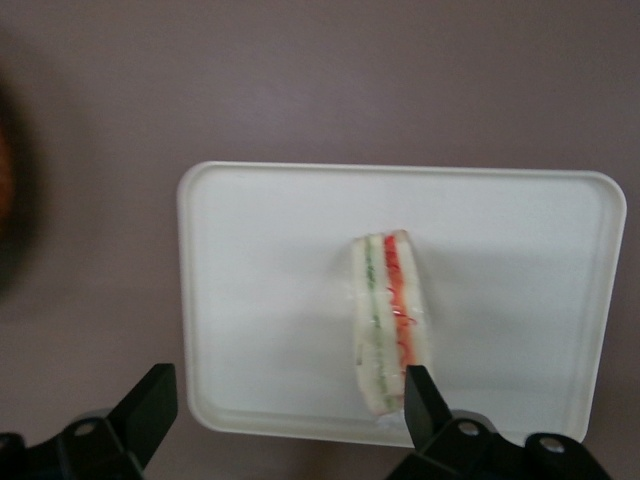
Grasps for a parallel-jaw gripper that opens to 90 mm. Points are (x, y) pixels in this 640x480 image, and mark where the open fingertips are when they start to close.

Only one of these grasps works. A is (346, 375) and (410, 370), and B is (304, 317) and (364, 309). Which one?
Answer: A

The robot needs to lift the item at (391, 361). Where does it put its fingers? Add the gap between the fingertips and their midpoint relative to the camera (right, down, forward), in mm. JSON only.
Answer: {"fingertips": [[345, 366], [408, 368]], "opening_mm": 46, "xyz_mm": [40, 91, 289]}

